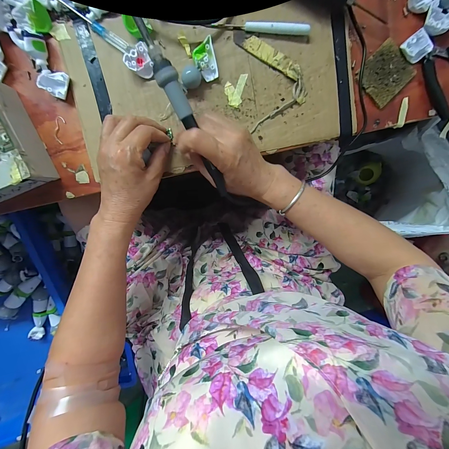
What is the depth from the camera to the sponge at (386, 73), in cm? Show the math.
Opposite edges: (403, 56), (366, 93)
True size parallel to the image plane ≈ 7.1 cm
Size in pixels = √((403 − 366)² + (93 − 56)²) = 52 px
Focal length ≈ 220 px
Depth = focal length × true size ÷ size in pixels = 220 × 7.1 ÷ 52 = 30.0 cm
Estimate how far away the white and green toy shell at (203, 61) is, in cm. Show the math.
Opposite edges: (204, 39), (213, 80)
True size parallel to the image plane ≈ 5.4 cm
Size in pixels = √((213 − 204)² + (80 − 39)²) = 42 px
Depth = focal length × true size ÷ size in pixels = 220 × 5.4 ÷ 42 = 28.3 cm
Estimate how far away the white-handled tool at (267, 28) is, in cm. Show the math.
Opposite edges: (211, 25), (310, 30)
True size parallel to the image plane ≈ 12.3 cm
Size in pixels = √((310 − 211)² + (30 − 25)²) = 99 px
Depth = focal length × true size ÷ size in pixels = 220 × 12.3 ÷ 99 = 27.3 cm
